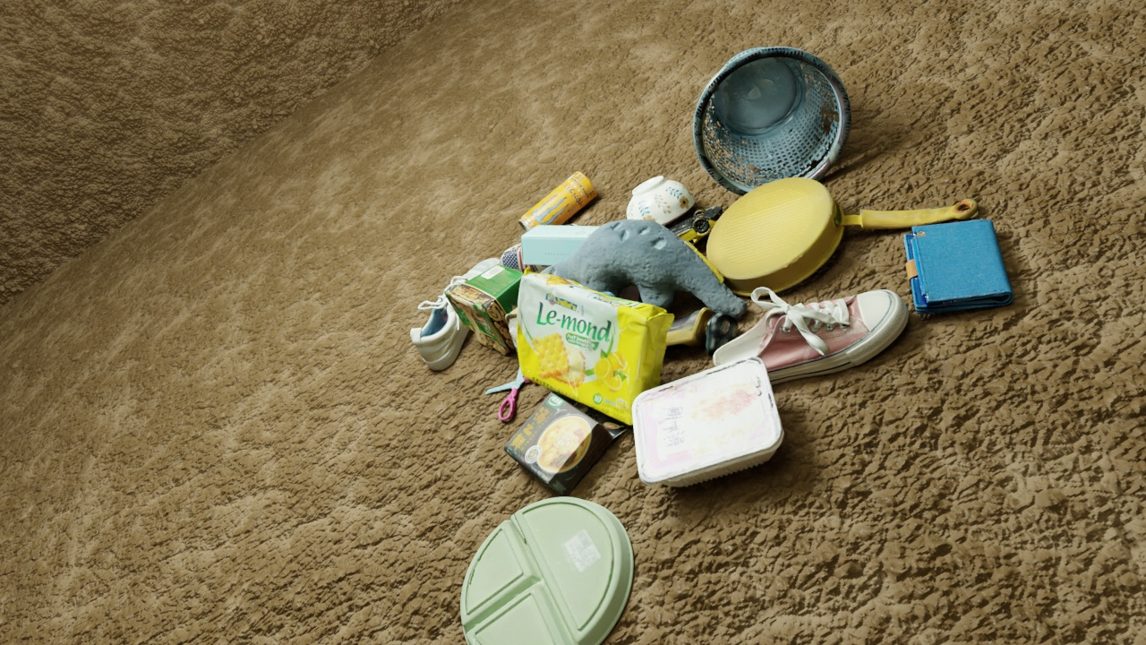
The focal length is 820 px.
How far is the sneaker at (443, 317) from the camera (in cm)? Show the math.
Edges: (488, 258), (436, 371)
Actual size across the line of sight ≈ 21.4 cm
Size in the image = √((488 - 436)² + (371 - 258)²) = 124 px
Distance from the camera = focal length · actual size / size in the image = 820 · 21.4 / 124 = 141.5 cm
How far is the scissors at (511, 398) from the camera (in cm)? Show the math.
Edges: (485, 394), (522, 371)
Actual size across the line of sight ≈ 6.6 cm
Size in the image = √((522 - 485)² + (394 - 371)²) = 44 px
Distance from the camera = focal length · actual size / size in the image = 820 · 6.6 / 44 = 123.0 cm
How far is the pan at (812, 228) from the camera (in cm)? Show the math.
Edges: (736, 293), (976, 201)
Actual size across the line of sight ≈ 35.3 cm
Size in the image = √((976 - 736)² + (293 - 201)²) = 257 px
Distance from the camera = focal length · actual size / size in the image = 820 · 35.3 / 257 = 112.6 cm
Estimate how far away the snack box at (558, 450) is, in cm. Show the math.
Edges: (602, 414), (543, 483)
Actual size across the line of sight ≈ 12.1 cm
Size in the image = √((602 - 543)² + (483 - 414)²) = 91 px
Distance from the camera = focal length · actual size / size in the image = 820 · 12.1 / 91 = 109.0 cm
